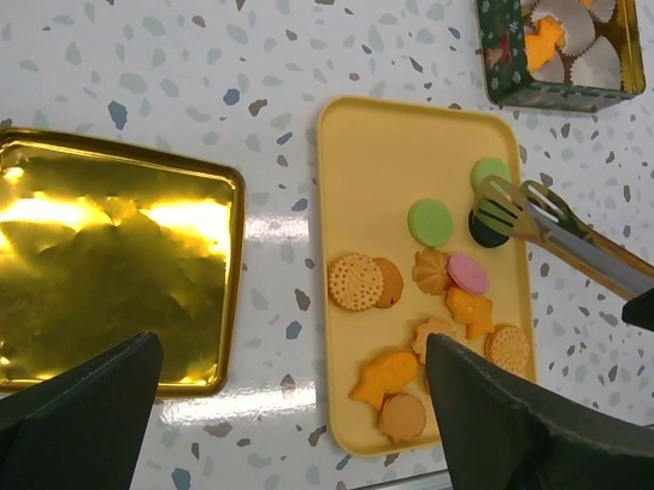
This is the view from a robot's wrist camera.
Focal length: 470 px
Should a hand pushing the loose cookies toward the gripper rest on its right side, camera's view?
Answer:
yes
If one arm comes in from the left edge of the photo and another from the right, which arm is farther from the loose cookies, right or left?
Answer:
left
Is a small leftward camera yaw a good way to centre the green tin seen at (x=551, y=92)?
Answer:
no
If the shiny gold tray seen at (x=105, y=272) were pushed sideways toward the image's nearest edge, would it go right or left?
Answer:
left
